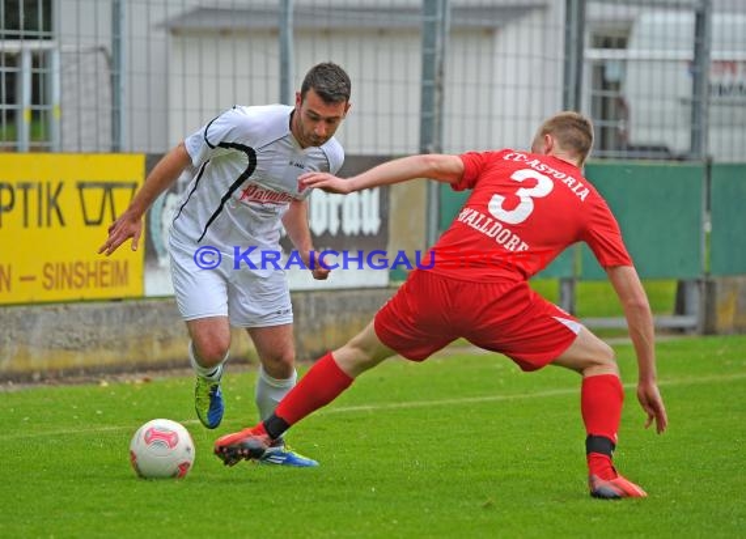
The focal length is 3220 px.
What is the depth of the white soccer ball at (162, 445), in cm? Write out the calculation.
Edge pixels: (129, 448), (195, 448)
True size ~ 32.5 cm
Apparent size = 195 - 129 = 66 px
Depth = focal length * true size / apparent size = 3220 * 32.5 / 66 = 1585.6 cm
